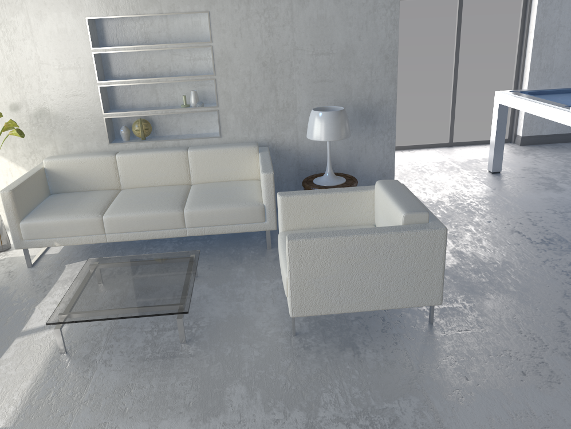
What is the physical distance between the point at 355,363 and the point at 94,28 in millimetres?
3286

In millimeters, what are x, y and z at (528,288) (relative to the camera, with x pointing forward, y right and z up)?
(3068, 1467, -448)

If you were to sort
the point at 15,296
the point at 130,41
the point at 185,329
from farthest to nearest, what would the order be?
1. the point at 130,41
2. the point at 15,296
3. the point at 185,329

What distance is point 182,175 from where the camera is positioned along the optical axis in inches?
162

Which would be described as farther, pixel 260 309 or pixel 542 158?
pixel 542 158

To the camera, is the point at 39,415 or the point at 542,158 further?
the point at 542,158

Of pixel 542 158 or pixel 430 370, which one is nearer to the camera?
pixel 430 370

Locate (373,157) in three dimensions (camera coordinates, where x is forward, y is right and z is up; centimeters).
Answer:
(444, 77, 50)

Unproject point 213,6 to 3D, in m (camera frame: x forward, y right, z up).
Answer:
(3.92, -0.55, 1.60)

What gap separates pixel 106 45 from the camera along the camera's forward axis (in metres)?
4.15

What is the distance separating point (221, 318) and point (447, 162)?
374cm

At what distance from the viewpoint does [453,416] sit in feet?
6.99

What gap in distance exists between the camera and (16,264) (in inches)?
147

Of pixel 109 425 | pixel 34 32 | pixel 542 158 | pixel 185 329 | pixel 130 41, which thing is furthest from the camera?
pixel 542 158

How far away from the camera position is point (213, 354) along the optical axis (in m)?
2.61

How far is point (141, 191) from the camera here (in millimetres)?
4010

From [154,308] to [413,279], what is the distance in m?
1.36

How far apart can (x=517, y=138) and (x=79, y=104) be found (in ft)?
16.5

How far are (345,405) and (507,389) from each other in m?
0.73

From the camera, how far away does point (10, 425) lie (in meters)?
2.21

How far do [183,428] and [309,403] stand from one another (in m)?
0.55

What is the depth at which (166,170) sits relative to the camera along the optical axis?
4.09m

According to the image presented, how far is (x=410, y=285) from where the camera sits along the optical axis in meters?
2.59
